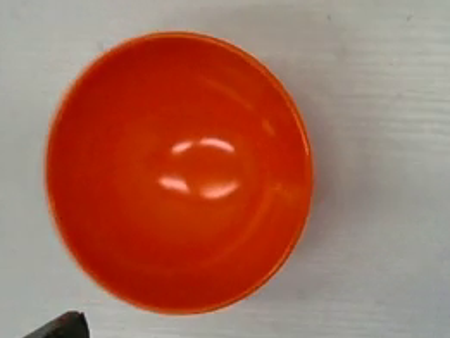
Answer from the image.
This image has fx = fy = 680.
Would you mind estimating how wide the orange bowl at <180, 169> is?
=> 4.4 inches.
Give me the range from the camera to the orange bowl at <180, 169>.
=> 12.0 inches.
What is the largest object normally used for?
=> It is a bowl, normally used for holding or serving food.
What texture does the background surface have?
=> Faint, streaky wood-like grain
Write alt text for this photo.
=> An empty, shiny orange bowl seen from above on a pale surface.
